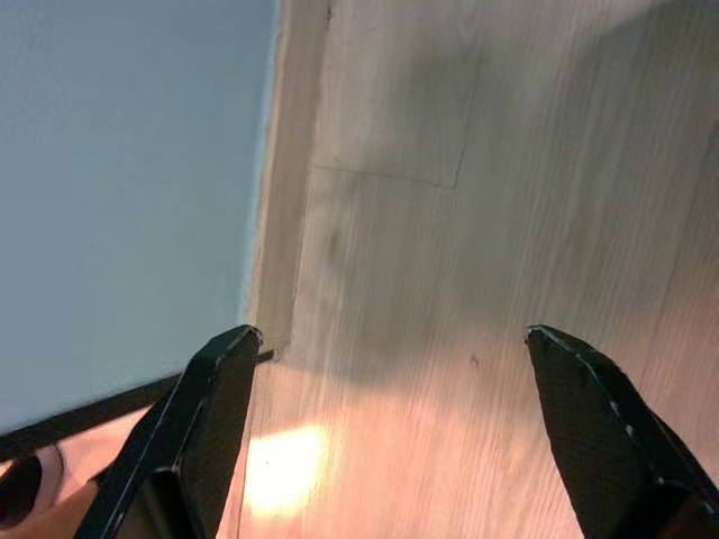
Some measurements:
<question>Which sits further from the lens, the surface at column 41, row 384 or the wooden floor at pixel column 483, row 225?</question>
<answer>the wooden floor at pixel column 483, row 225</answer>
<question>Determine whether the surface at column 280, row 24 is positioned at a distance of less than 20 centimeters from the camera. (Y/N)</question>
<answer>N</answer>
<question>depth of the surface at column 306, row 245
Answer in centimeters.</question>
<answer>49.6 centimeters</answer>
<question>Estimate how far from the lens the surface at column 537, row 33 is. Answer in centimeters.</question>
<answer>37.8 centimeters</answer>
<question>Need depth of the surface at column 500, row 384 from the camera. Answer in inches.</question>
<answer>16.1 inches</answer>
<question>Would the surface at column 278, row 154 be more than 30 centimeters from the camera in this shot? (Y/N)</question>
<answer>Y</answer>
